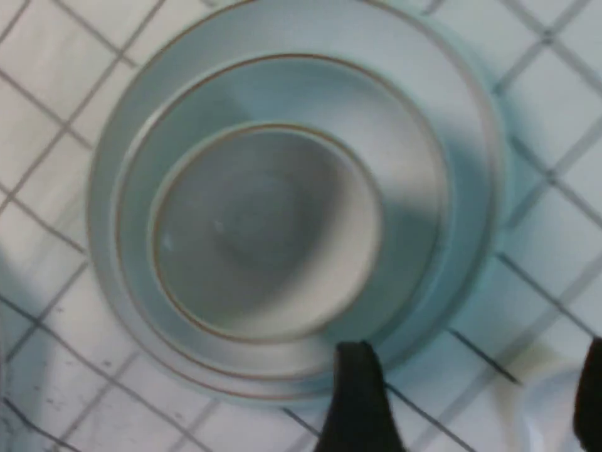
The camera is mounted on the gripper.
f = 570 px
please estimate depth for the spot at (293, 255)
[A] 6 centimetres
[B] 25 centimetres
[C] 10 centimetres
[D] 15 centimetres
[B] 25 centimetres
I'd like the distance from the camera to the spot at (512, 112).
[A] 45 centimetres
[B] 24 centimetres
[B] 24 centimetres
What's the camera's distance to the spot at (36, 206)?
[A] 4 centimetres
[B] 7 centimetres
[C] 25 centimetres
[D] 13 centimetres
[C] 25 centimetres
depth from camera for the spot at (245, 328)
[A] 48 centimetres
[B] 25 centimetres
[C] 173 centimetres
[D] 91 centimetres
[B] 25 centimetres
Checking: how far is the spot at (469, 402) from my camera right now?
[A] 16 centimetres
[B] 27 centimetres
[B] 27 centimetres
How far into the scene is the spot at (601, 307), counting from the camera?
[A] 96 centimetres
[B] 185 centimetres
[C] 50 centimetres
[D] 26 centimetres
[D] 26 centimetres
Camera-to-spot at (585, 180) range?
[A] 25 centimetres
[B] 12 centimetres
[A] 25 centimetres
